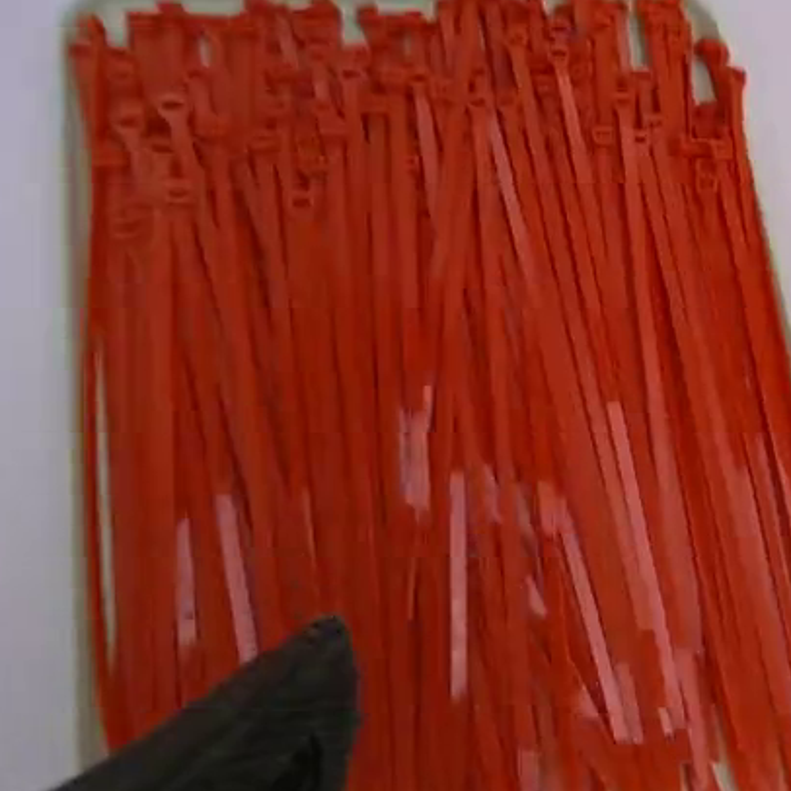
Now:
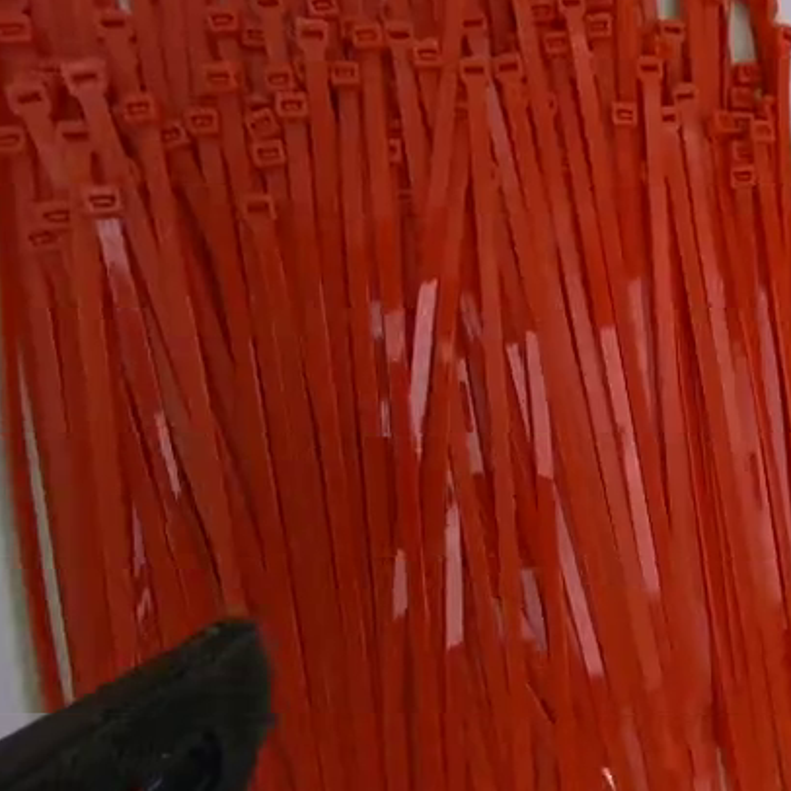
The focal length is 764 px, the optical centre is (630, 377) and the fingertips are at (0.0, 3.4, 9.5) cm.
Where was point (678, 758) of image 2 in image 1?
[673, 709]
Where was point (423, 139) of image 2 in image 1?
[436, 156]
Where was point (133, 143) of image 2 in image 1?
[205, 156]
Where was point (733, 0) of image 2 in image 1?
[694, 57]
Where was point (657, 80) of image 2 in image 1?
[630, 110]
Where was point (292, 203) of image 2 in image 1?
[329, 202]
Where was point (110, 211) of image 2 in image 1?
[184, 204]
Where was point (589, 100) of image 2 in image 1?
[573, 125]
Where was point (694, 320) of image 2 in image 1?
[672, 310]
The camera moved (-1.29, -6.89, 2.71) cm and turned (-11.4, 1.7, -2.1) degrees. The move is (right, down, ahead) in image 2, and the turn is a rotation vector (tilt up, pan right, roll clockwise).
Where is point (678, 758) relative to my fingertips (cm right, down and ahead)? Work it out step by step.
In image 1: (673, 709)
Lens distortion: small
Without the rotation = (673, 709) rotated by (11.4, -1.7, 2.1) degrees = (640, 541)
Parallax in y = 541 - 758 = -217 px
Pixels from centre = 541 - 377 = 164 px
Depth = (focal length * move down - pixels from centre * move ahead) / parallax = (764 * (-6.89) - 164 * 2.71) / (-217) = (-5263.96 - 444.44) / (-217) = -5708.4 / (-217) = 26.3 cm
Right of the camera ~ 1.7 cm
Down from the camera ~ 13.3 cm
From the fingertips = (right, down, depth) - fingertips = (1.7, 13.3, 26.3) - (0.0, 3.4, 9.5) = (1.7, 9.9, 16.8) cm
Between the fingers? no
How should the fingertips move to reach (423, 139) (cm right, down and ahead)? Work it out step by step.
In image 1: (436, 156)
Lens distortion: small
Without the rotation = (436, 156) rotated by (11.4, -1.7, 2.1) degrees = (406, -32)
Parallax in y = -32 - 139 = -171 px
Pixels from centre = -32 - 377 = -409 px
Depth = (focal length * move down - pixels from centre * move ahead) / parallax = (764 * (-6.89) - (-409) * 2.71) / (-171) = (-5263.96 - (-1108.39)) / (-171) = -4155.57 / (-171) = 24.3 cm
Right of the camera = (x - centre x) * depth / focal length = (423 - 630) * 24.3 / 764 = -6.6 cm
Down from the camera = (y - centre y) * depth / focal length = (139 - 377) * 24.3 / 764 = -7.6 cm
From the fingertips = (right, down, depth) - fingertips = (-6.6, -7.6, 24.3) - (0.0, 3.4, 9.5) = (-6.6, -11.0, 14.8) cm
Between the fingers? no
